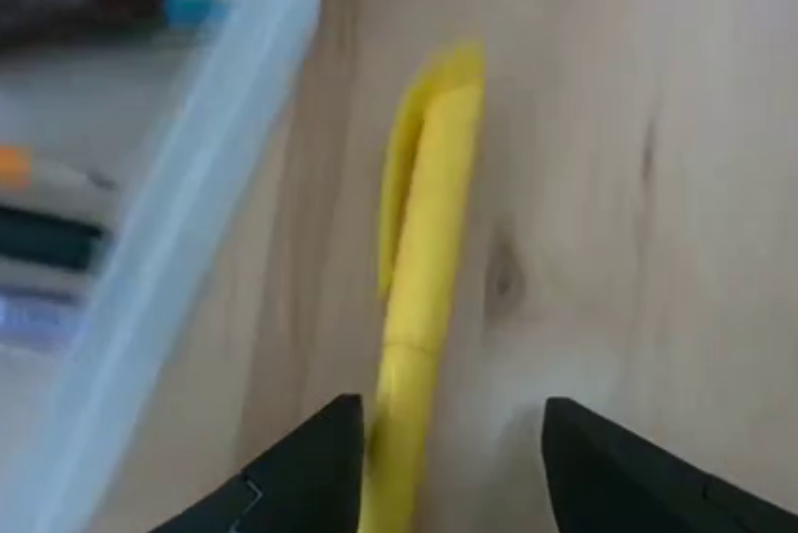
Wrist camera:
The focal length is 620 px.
Direction to move the gripper sideways, away from the box at (177,215): right.
In the image, the yellow pen at (419,293) is, relative to the box at (177,215), on the right.
The vertical direction in the image that takes the gripper away from the yellow pen at (419,293) is down.
